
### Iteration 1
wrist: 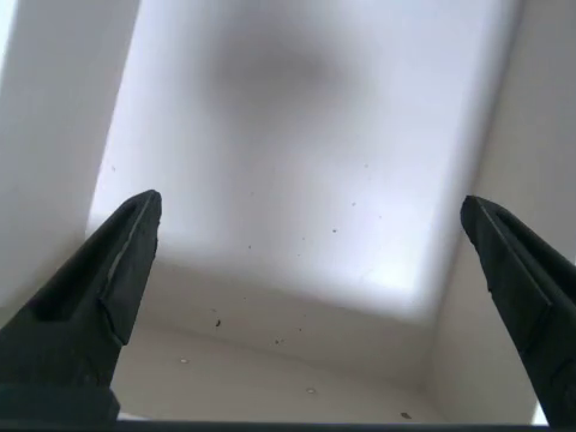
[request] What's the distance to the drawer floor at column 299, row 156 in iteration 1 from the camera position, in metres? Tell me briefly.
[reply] About 0.359 m from the camera.
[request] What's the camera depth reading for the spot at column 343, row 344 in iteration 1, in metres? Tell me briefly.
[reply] Roughly 0.358 m from the viewpoint.

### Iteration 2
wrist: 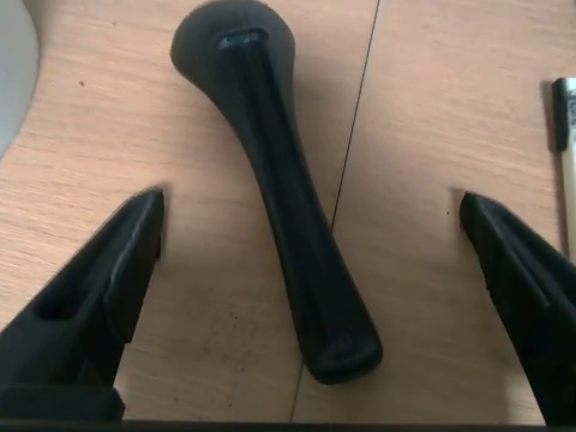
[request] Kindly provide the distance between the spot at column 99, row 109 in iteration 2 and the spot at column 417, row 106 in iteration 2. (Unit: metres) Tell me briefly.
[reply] Roughly 0.120 m.

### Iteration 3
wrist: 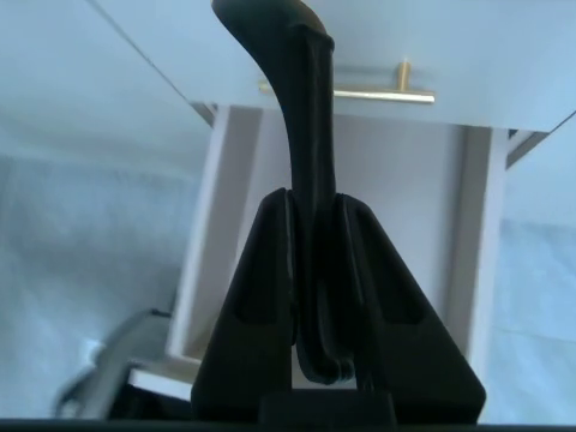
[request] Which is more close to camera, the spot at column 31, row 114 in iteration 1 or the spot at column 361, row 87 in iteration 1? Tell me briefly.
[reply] Pretty sure it's the spot at column 31, row 114 in iteration 1.

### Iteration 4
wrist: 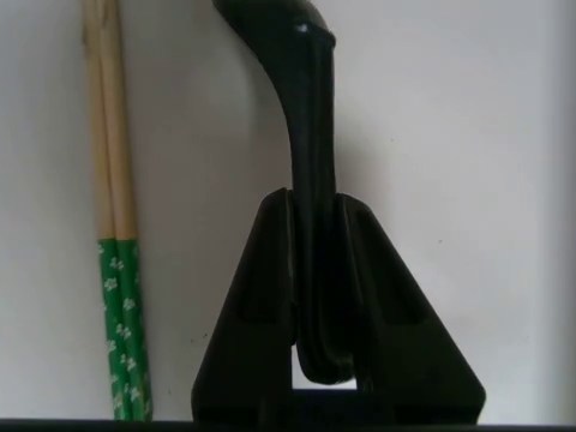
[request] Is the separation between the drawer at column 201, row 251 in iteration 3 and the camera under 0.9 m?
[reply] Yes
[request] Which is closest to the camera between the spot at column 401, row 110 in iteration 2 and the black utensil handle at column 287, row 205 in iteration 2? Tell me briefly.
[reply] Looks like the black utensil handle at column 287, row 205 in iteration 2.
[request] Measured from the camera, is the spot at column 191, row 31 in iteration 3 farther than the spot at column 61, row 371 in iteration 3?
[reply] No
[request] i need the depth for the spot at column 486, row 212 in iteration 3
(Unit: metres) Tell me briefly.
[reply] 0.462 m, roughly.
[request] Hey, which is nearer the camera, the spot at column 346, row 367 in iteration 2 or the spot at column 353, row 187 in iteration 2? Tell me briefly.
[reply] The spot at column 346, row 367 in iteration 2, I think.
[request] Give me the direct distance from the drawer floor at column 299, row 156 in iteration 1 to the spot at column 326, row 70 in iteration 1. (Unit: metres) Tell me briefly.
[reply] I'd say 0.081 m.
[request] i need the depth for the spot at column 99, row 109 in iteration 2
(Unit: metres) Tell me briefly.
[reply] Depth: 0.147 m.
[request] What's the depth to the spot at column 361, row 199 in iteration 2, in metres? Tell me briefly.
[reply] I'd estimate 0.139 m.
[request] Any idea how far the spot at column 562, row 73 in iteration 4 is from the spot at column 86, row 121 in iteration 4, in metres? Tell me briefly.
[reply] That's roughly 0.217 m.
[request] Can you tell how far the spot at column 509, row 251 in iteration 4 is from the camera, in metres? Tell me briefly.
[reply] 0.189 m.
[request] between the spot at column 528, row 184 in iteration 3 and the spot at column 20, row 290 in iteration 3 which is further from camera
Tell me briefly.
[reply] The spot at column 20, row 290 in iteration 3 is further.
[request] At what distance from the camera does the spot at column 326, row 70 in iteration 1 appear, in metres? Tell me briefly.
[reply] 0.352 m.
